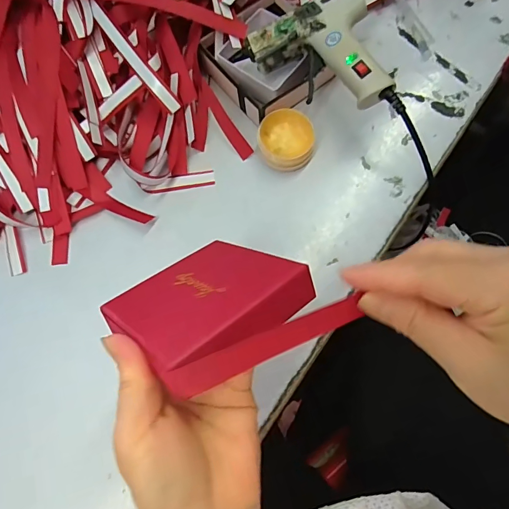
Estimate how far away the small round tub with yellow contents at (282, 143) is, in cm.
38.4
